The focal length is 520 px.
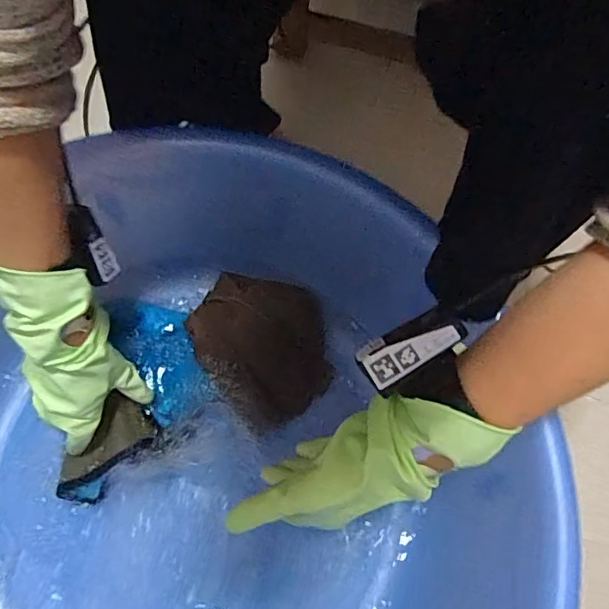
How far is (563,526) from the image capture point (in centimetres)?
39.3

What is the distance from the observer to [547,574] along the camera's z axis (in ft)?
1.279

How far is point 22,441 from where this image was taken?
0.564 meters

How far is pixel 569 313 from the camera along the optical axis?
0.292m

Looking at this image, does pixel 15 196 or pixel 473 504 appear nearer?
pixel 15 196

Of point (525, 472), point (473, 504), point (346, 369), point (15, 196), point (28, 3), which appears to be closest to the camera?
point (28, 3)

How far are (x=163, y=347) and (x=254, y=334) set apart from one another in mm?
102

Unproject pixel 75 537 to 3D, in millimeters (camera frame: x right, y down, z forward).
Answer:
(-239, 244, 542)

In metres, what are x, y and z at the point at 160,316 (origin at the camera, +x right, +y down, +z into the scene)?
(-0.164, 0.013, 0.592)

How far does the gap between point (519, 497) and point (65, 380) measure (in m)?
0.401

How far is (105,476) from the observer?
54.1 cm

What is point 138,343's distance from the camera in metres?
0.580

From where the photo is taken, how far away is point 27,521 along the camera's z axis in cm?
54.1

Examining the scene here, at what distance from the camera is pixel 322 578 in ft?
1.750

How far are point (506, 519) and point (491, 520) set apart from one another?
0.019m

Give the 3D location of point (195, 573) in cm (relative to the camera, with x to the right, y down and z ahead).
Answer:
(-11.2, 27.5, 53.4)

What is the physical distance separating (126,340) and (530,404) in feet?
1.411

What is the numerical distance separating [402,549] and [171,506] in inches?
9.52

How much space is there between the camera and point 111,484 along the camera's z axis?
1.780 ft

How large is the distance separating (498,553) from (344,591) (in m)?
0.172

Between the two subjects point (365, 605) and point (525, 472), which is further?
point (365, 605)

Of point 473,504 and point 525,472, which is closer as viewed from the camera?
point 525,472

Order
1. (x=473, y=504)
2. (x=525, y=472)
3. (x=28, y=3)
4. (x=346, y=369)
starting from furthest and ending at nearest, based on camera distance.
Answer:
1. (x=346, y=369)
2. (x=473, y=504)
3. (x=525, y=472)
4. (x=28, y=3)
